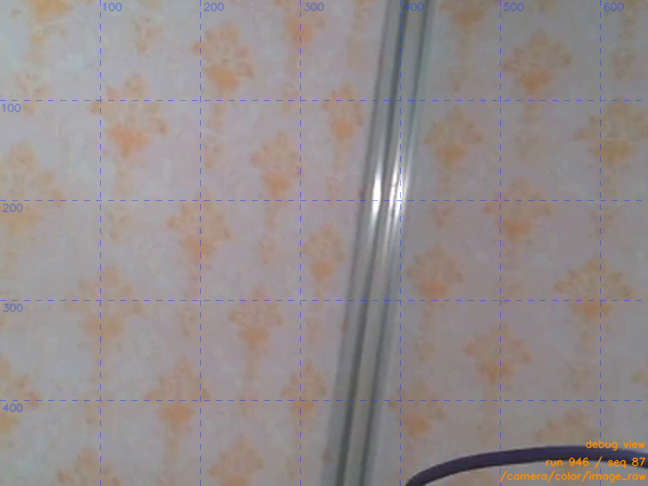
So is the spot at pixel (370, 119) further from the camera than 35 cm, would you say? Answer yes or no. yes
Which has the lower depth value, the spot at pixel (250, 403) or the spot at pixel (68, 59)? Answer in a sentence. Between the spot at pixel (68, 59) and the spot at pixel (250, 403), the nearer to the camera turns out to be the spot at pixel (68, 59).
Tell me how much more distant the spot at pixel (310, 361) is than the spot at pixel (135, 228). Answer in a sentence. The camera's distance to the spot at pixel (310, 361) is greater than its distance to the spot at pixel (135, 228) by 15.0 cm.
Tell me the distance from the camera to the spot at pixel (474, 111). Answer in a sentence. The spot at pixel (474, 111) lies at roughly 65.2 cm from the camera.
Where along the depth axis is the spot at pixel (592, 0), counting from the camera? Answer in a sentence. From the lens, the spot at pixel (592, 0) is about 60.1 cm away.
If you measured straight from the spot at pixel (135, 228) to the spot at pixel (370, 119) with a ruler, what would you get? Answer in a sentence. The distance separating the spot at pixel (135, 228) and the spot at pixel (370, 119) is roughly 27.6 cm.
